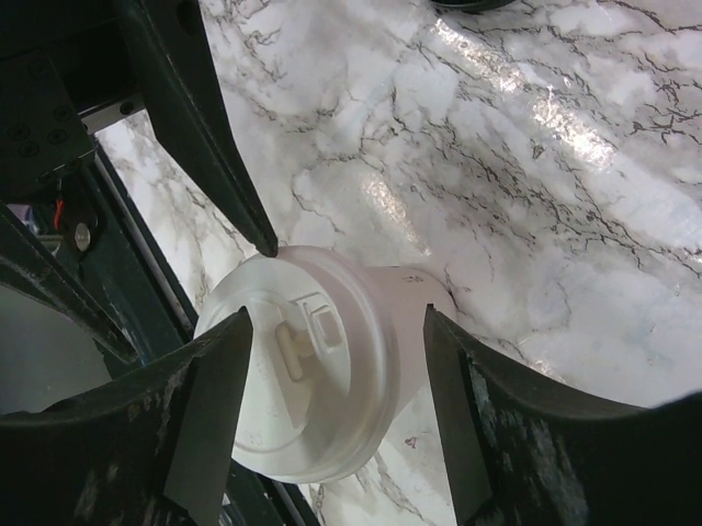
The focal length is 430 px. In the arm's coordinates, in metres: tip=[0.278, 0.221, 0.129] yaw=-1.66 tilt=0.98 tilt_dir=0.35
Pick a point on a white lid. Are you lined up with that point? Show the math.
White lid: at (315, 416)
Spot straight below the gripper: (336, 322)
Error right in the picture ≈ -0.001 m
Error up in the picture ≈ -0.030 m
Picture right, in the arm's axes = (cos(yaw), sin(yaw)) = (cos(-1.66), sin(-1.66)) = (-0.089, -0.996)
Picture up, in the arm's axes = (-sin(yaw), cos(yaw)) = (0.996, -0.089)
Move = error right × picture right + error up × picture up = -0.001 × (-0.089, -0.996) + (-0.030) × (0.996, -0.089) = (-0.030, 0.004) m
Target = tip + move = (0.278, 0.221) + (-0.030, 0.004) = (0.248, 0.225) m
Length of the move = √((-0.030)² + 0.004²) = 0.030 m
Lined up (within 0.02 m)? 0.030 ≥ 0.02, so no
